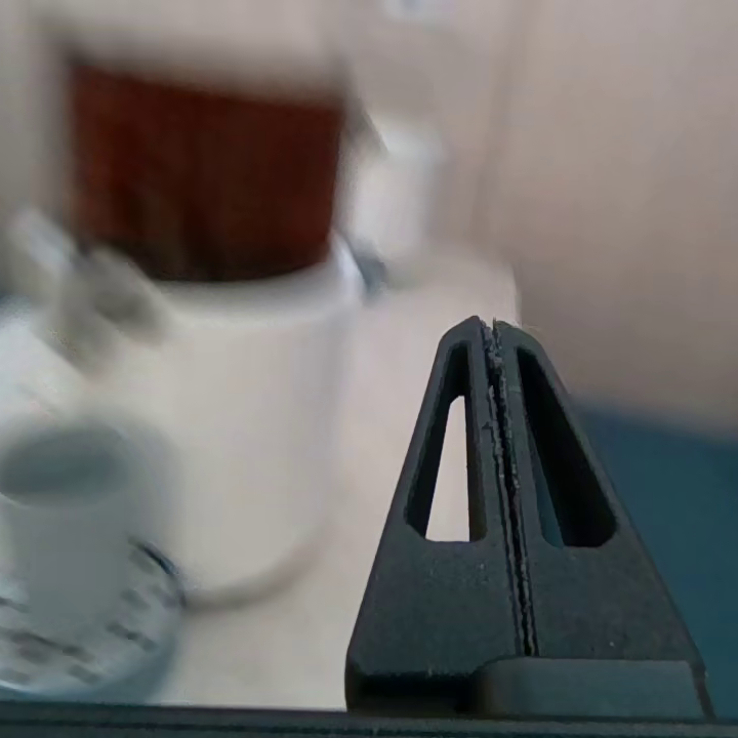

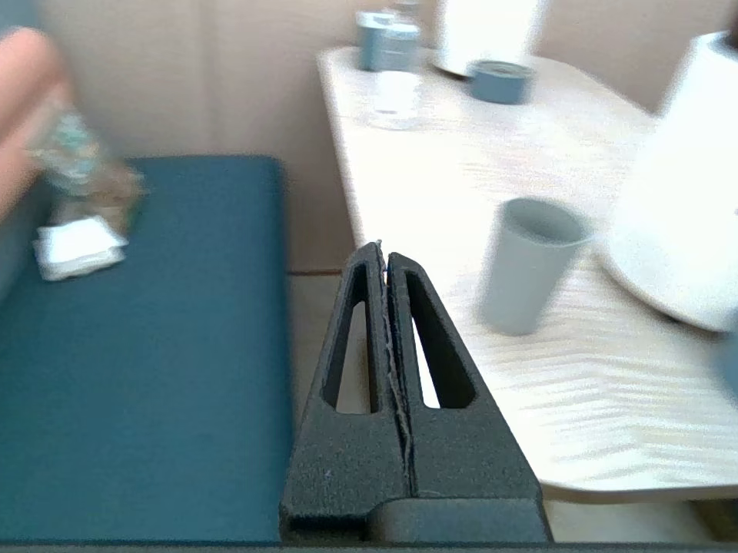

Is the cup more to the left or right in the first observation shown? left
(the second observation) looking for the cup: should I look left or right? right
